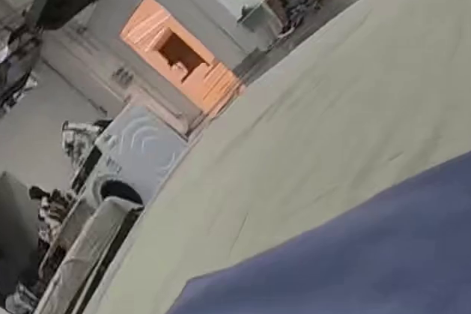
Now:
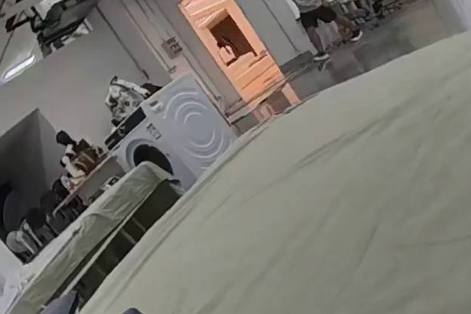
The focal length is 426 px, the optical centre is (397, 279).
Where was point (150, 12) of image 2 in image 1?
[94, 49]
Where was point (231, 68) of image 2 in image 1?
[187, 84]
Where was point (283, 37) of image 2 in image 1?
[229, 42]
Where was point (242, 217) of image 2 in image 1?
[166, 233]
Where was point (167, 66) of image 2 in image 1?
[122, 97]
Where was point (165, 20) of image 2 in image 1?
[111, 53]
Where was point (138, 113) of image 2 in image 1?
[94, 151]
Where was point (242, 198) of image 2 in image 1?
[170, 213]
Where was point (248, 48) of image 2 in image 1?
[199, 60]
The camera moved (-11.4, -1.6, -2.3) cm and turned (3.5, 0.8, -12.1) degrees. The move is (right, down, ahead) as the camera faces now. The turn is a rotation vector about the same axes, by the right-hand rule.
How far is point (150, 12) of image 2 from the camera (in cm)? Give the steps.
In image 1: (94, 49)
Lens distortion: too large to triangulate
Depth by eye ≈ 602.0 cm
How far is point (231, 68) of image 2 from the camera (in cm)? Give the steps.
In image 1: (187, 84)
Lens distortion: too large to triangulate
Depth by eye ≈ 697.8 cm
